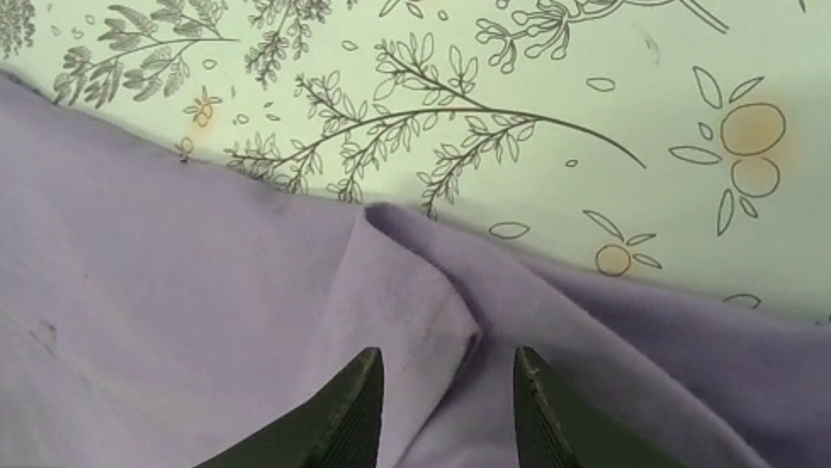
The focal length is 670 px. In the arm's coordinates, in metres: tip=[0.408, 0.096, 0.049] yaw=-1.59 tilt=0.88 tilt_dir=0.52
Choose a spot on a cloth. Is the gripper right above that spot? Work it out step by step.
Cloth: at (124, 303)
Going straight down, the gripper lands at: (498, 340)
Gap right in the picture ≈ -0.165 m
Gap up in the picture ≈ -0.007 m (measured parallel to the ground, though from here the point appears above the landing spot)
Picture right, in the arm's axes = (cos(yaw), sin(yaw)) = (cos(-1.59), sin(-1.59)) = (-0.019, -1.000)
Picture up, in the arm's axes = (-sin(yaw), cos(yaw)) = (1.000, -0.019)
Move = gap right × picture right + gap up × picture up = -0.165 × (-0.019, -1.000) + (-0.007) × (1.000, -0.019) = (-0.004, 0.165) m
Goal = tip + move = (0.408, 0.096) + (-0.004, 0.165) = (0.404, 0.261) m
Length of the move = √((-0.004)² + 0.165²) = 0.165 m
Lined up (within 0.02 m)? 0.165 ≥ 0.02, so no
